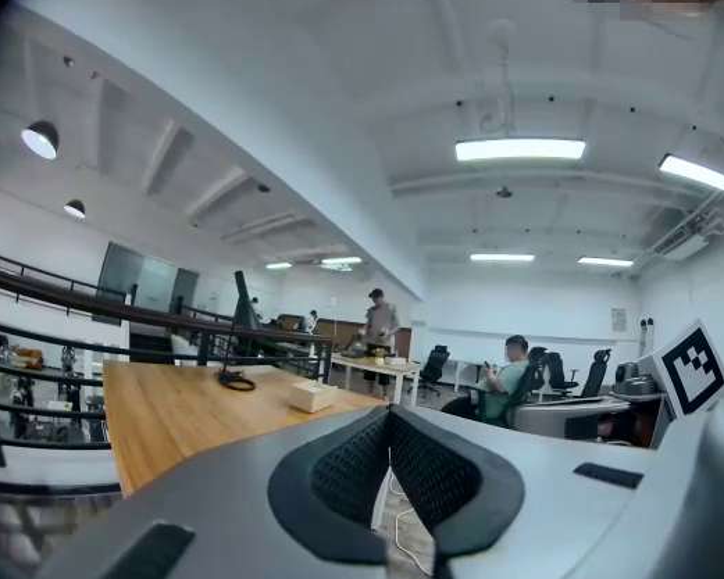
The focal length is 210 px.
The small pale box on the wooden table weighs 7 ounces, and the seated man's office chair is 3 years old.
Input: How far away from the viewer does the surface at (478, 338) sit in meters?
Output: 4.74 m
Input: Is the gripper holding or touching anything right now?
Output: No, the gripper isn't holding or touching anything.
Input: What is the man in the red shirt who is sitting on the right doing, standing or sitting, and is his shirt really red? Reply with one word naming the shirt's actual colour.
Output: Green
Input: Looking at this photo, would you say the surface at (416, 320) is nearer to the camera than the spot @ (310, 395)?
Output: No
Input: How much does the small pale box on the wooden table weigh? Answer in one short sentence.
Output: The small pale box weighs 7 ounces.
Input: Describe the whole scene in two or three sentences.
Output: This is a wide, curved view of a white-walled indoor workspace with bright ceiling lights and dark railings on the left. A wooden table with a small pale box and a black cable is in front of the gripper. Further back, one person stands at a table while another sits in an office chair.
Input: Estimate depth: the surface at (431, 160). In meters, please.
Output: 2.81 m
